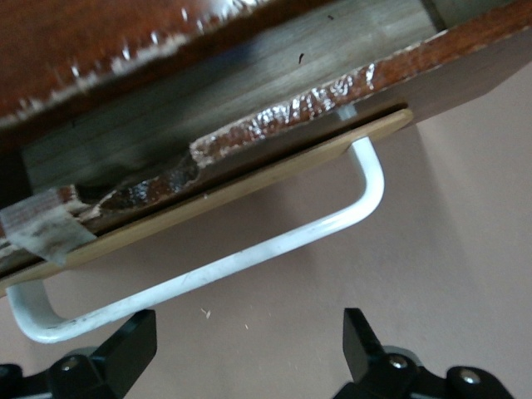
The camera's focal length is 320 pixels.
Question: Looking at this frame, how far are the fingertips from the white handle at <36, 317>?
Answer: 0.10 m

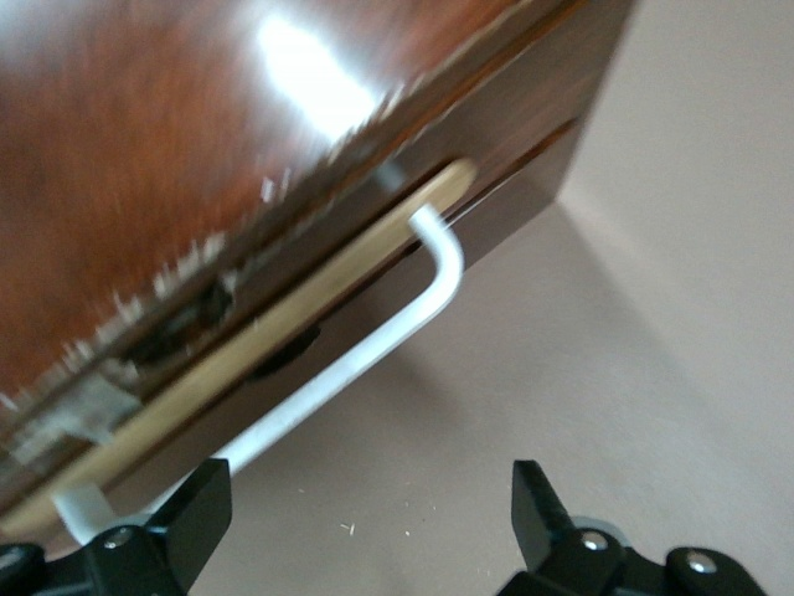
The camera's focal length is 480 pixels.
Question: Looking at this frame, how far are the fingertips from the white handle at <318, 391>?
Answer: 0.04 m

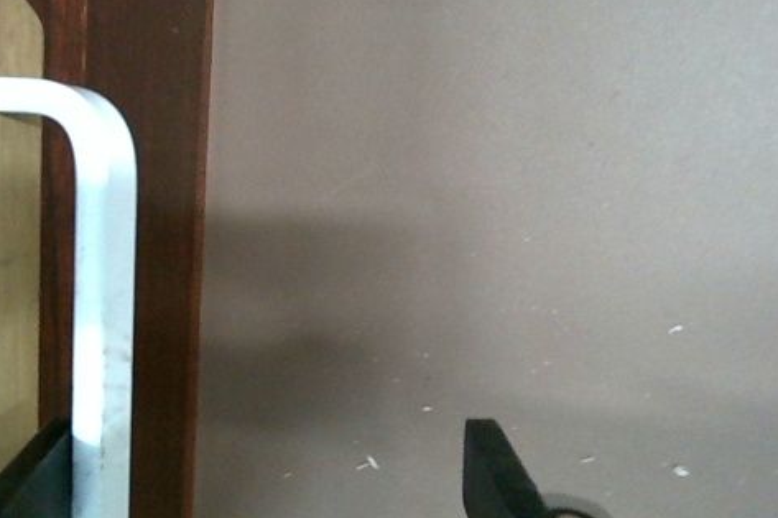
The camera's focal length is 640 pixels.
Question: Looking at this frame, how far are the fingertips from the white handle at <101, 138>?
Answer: 0.09 m

